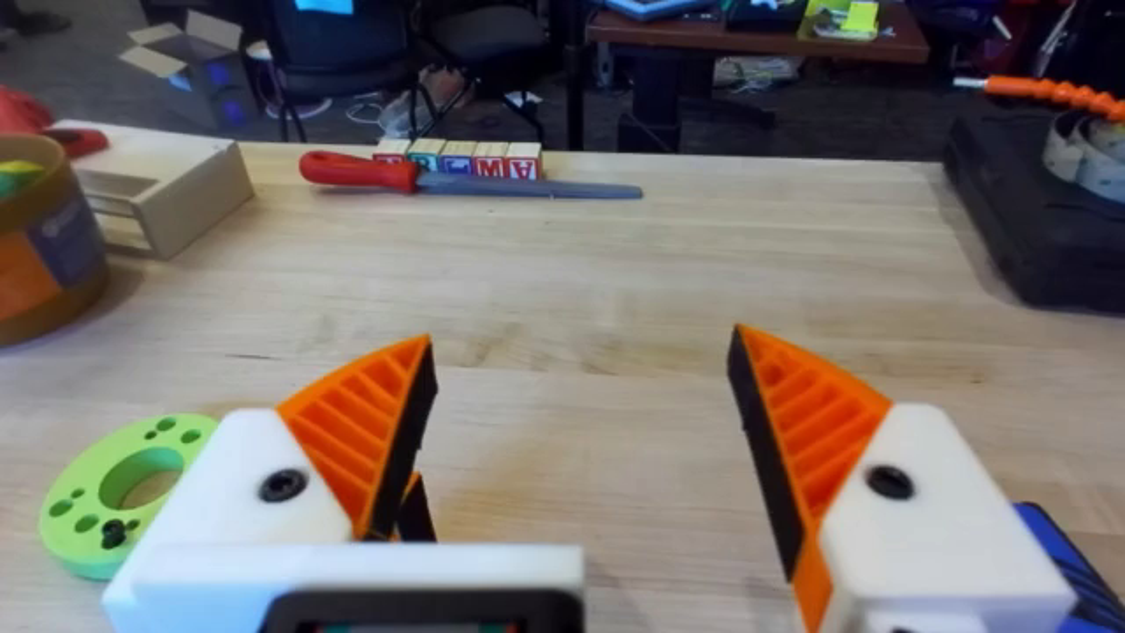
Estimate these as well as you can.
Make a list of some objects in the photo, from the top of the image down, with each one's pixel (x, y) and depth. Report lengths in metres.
1. black office chair: [498, 50]; 2.366 m
2. black office chair: [315, 53]; 2.020 m
3. wooden desk: [674, 58]; 1.392 m
4. open cardboard box: [201, 72]; 2.833 m
5. file with red handle: [324, 167]; 0.577 m
6. open cardboard box: [152, 194]; 0.484 m
7. black plastic case: [1057, 243]; 0.423 m
8. brown round container: [53, 261]; 0.419 m
9. wooden desk: [584, 398]; 0.390 m
10. green plastic ring: [83, 521]; 0.305 m

